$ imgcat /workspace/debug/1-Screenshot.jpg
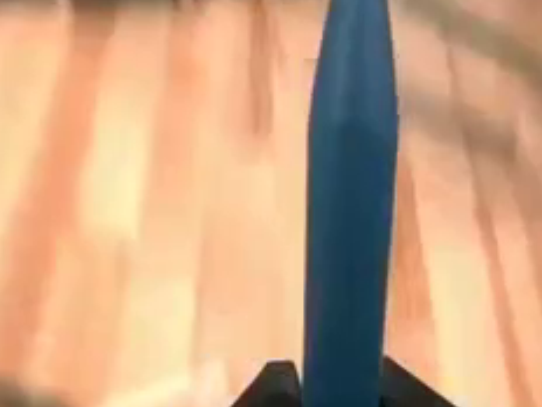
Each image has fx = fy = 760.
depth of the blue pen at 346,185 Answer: Roughly 8.0 cm
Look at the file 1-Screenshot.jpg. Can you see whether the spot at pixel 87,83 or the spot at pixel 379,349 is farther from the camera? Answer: The spot at pixel 87,83
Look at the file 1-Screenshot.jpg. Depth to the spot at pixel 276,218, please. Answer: Roughly 48.3 cm
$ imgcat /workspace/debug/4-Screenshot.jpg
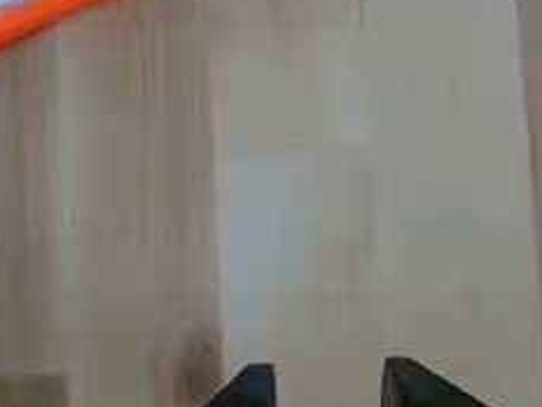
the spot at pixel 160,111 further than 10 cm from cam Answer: Yes
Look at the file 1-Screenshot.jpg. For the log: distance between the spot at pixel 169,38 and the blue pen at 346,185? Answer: Roughly 57.3 cm
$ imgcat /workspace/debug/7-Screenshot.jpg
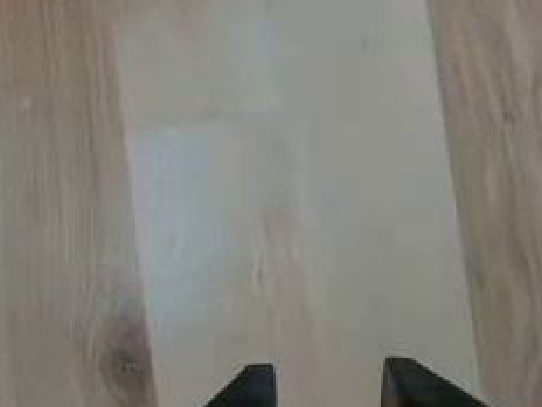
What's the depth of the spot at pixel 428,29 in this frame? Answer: Roughly 21.5 cm
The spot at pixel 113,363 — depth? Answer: Roughly 20.2 cm
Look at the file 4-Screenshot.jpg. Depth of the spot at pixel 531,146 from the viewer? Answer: Roughly 21.3 cm
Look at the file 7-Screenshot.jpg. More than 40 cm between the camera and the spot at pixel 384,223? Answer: No
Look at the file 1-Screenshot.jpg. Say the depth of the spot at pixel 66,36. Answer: Roughly 64.3 cm
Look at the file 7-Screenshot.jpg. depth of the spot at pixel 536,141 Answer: Roughly 21.1 cm
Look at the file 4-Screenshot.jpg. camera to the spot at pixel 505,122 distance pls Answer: Roughly 21.4 cm
